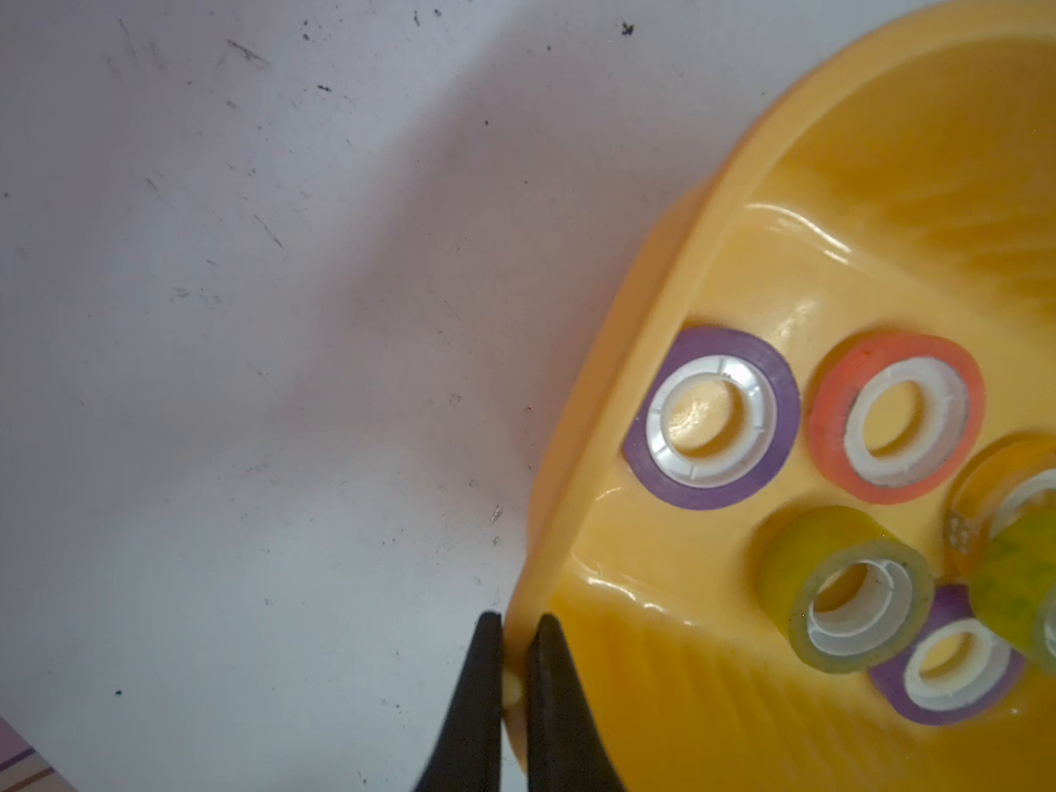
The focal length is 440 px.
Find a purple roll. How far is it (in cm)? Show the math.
Location: (710, 353)
Endpoints: (677, 506), (759, 339)
Size in pixels = √((759 − 677)² + (506 − 339)²) = 186 px
Real size ≈ 5.5 cm
Depth = focal length × real size / size in pixels = 440 × 5.5 / 186 = 13.0 cm
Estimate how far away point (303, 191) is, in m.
0.164
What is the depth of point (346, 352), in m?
0.174
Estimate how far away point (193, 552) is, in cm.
19.8
